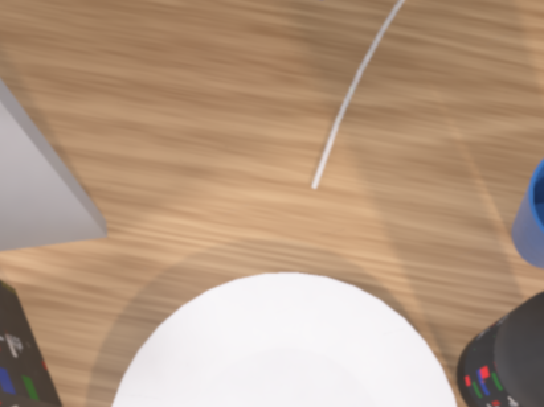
camera to the spot at pixel x=420, y=41 distance pls
(in millimeters) Tell me briefly.
=> 845 millimetres from the camera.
How much distance separates the camera from the spot at pixel x=213, y=334? (in millimeters) Tell me briefly.
=> Depth: 772 millimetres.
What's the camera depth reading for the spot at pixel x=36, y=328? (in millimeters) Tell me briefly.
=> Close to 788 millimetres.
